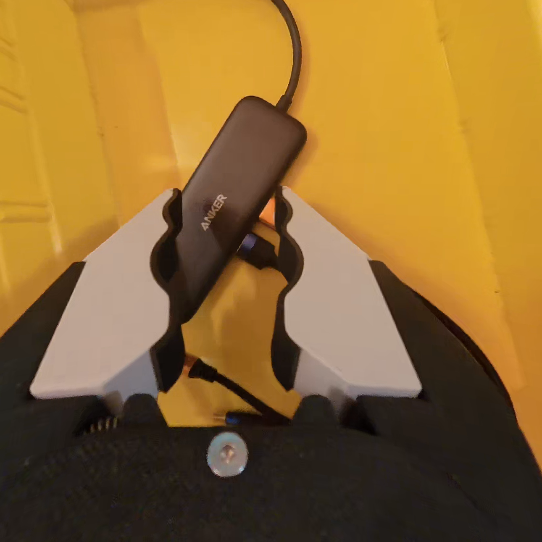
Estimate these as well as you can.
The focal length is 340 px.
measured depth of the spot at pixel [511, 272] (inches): 6.7
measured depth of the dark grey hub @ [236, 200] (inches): 6.5
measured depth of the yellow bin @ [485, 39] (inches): 5.5
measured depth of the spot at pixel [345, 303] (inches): 3.3
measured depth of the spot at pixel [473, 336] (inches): 7.3
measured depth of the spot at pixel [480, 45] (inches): 5.6
